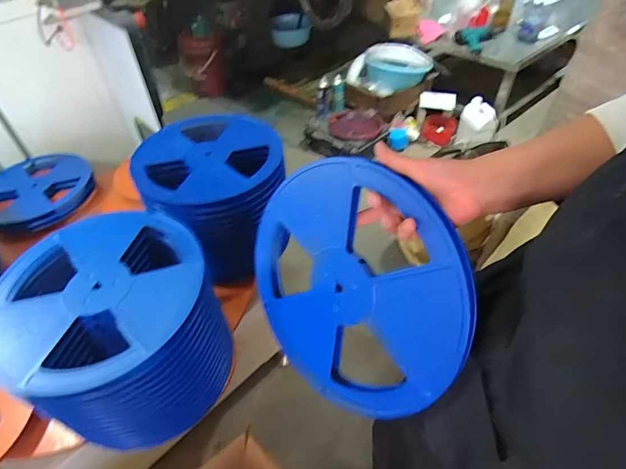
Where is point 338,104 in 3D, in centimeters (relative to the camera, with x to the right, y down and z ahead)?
(14.7, -75.6, 223.2)

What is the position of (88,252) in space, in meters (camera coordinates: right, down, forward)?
(-0.380, 0.030, 0.629)

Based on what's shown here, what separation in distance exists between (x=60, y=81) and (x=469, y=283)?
1.353 metres

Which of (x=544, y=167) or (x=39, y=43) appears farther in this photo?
(x=39, y=43)

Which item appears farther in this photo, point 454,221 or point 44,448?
point 44,448

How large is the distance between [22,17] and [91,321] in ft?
3.344

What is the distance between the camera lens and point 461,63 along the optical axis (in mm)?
2351

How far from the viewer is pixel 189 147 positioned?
83.0cm

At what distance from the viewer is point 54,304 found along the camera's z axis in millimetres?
555

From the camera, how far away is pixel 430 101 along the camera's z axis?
2.302 m

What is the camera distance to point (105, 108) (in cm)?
131.6

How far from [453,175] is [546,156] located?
84 millimetres

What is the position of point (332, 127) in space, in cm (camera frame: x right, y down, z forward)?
(11.4, -62.0, 222.7)

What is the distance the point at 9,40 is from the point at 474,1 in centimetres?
245.9

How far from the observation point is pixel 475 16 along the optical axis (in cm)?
231.9

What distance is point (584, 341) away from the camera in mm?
226

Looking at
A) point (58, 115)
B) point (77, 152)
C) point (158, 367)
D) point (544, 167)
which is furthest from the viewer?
point (77, 152)

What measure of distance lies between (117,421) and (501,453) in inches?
22.37

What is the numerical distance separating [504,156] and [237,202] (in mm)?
478

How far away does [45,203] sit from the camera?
3.532ft

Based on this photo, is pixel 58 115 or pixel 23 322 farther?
pixel 58 115

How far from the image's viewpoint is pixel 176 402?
668 millimetres

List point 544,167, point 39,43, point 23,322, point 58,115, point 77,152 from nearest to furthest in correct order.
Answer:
point 544,167
point 23,322
point 39,43
point 58,115
point 77,152
